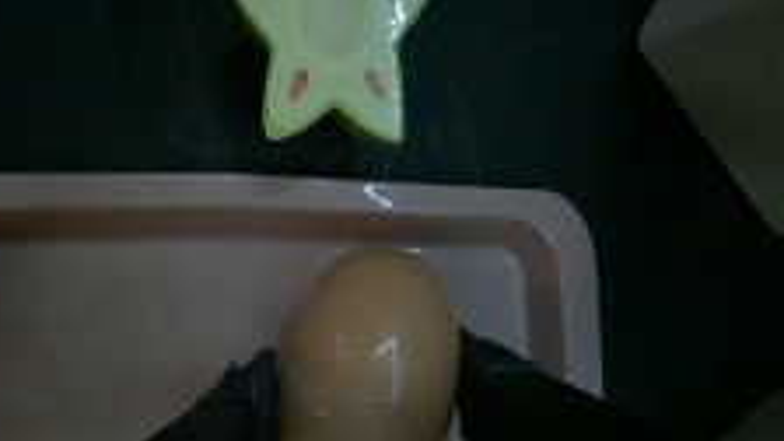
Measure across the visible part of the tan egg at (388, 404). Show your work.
Actual size ≈ 3.9 cm
Opposite edges: (281, 404), (453, 404)
Apparent size = 453 − 281 = 172 px
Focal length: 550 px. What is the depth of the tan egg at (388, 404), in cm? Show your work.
Distance = focal length × actual size ÷ apparent size = 550 × 3.9 ÷ 172 = 12.5 cm
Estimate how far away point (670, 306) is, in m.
0.172
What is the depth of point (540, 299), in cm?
15.9
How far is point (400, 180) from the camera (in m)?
0.153
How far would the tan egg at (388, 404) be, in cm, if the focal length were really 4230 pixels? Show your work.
Distance = focal length × actual size ÷ apparent size = 4230 × 3.9 ÷ 172 = 95.9 cm
